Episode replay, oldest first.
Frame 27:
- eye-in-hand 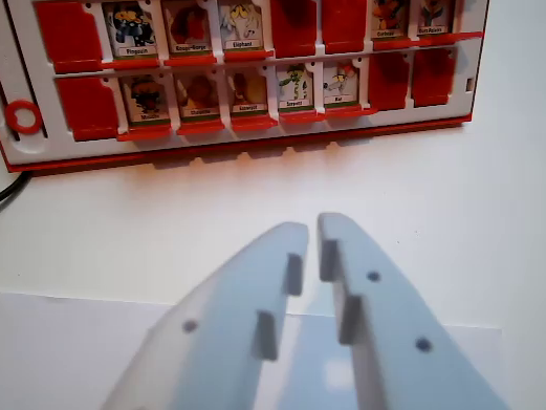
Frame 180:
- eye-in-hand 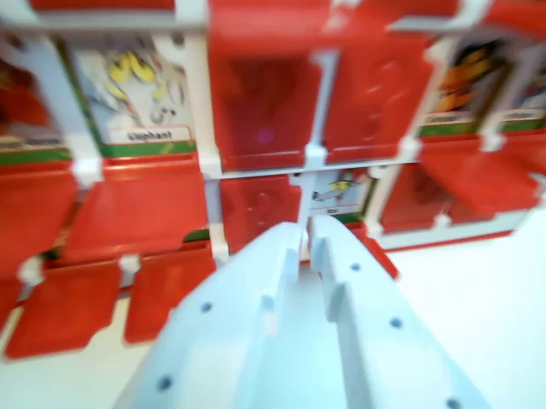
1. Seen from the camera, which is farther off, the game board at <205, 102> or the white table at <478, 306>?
the white table
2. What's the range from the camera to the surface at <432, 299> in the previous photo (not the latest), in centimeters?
~21.6 centimeters
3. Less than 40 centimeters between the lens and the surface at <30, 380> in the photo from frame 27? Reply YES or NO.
YES
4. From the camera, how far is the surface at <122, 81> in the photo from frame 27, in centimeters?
~21.6 centimeters
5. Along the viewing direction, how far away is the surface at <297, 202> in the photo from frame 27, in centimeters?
~23.8 centimeters
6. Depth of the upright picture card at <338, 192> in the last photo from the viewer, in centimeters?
~11.4 centimeters
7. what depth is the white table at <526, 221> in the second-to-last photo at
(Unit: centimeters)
~23.7 centimeters
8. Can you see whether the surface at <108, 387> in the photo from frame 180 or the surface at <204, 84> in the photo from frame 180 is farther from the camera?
the surface at <108, 387> in the photo from frame 180
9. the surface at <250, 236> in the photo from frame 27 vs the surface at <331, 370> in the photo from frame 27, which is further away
the surface at <250, 236> in the photo from frame 27
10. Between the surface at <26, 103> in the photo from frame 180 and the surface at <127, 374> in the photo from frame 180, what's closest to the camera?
the surface at <26, 103> in the photo from frame 180
